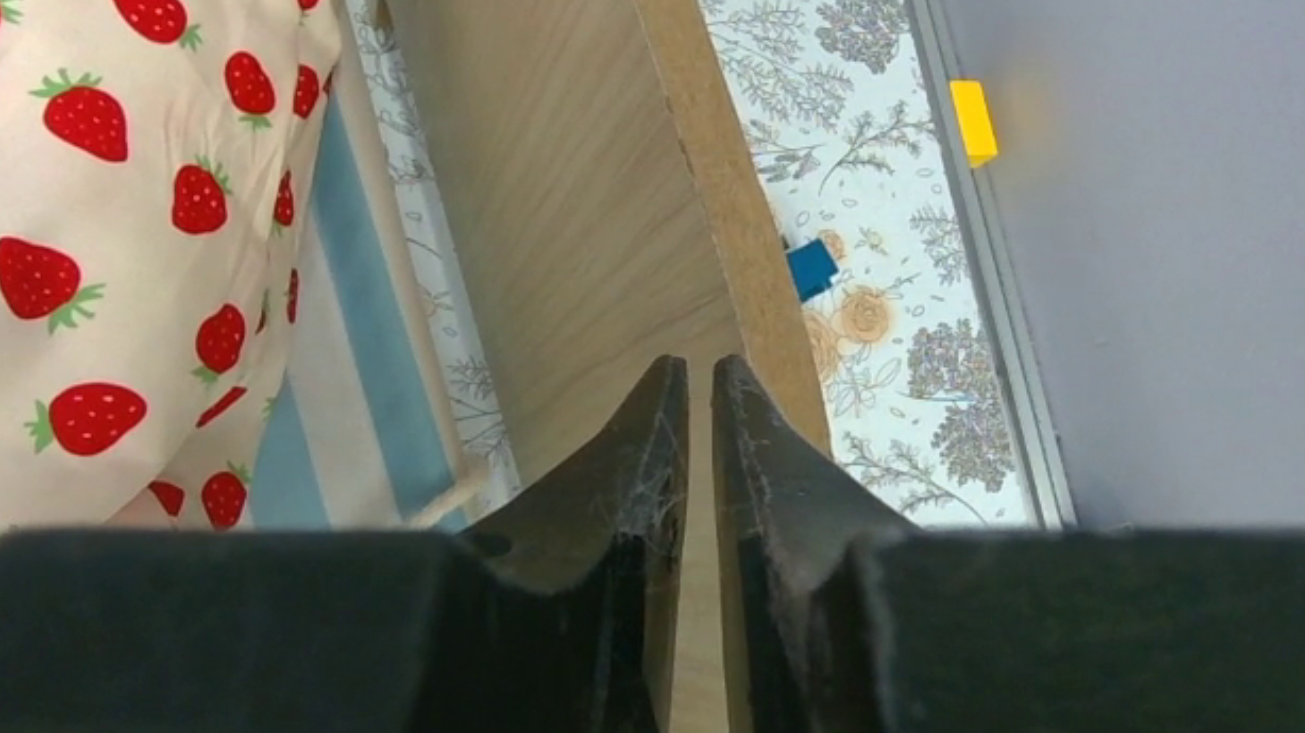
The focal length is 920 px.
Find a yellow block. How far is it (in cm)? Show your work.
Pixel: (968, 92)
Endpoints: (965, 81), (985, 163)
Apparent size = sqrt((985 - 965)^2 + (163 - 81)^2) = 84 px
Real size: about 5.3 cm
Depth = focal length * real size / apparent size = 920 * 5.3 / 84 = 58.0 cm
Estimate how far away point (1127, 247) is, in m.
0.500
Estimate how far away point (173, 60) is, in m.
0.203
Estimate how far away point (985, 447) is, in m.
0.473
